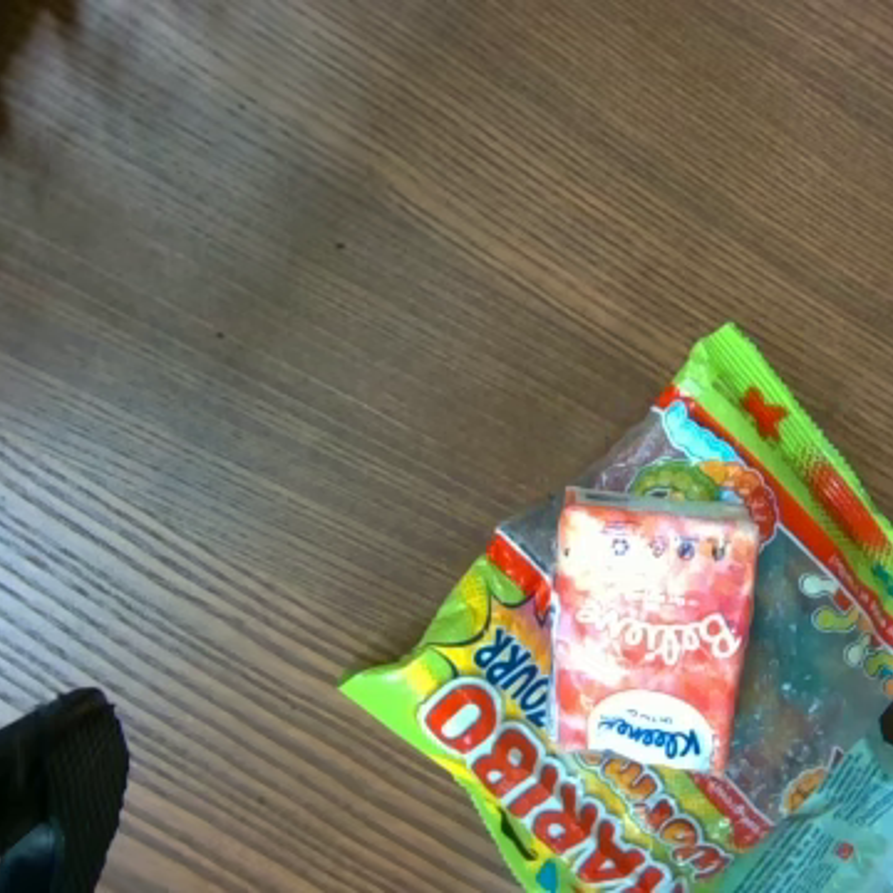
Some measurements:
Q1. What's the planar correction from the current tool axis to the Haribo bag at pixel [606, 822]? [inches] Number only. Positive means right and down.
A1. [1.0, 5.6]

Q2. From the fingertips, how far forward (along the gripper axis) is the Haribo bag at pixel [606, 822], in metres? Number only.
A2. 0.102

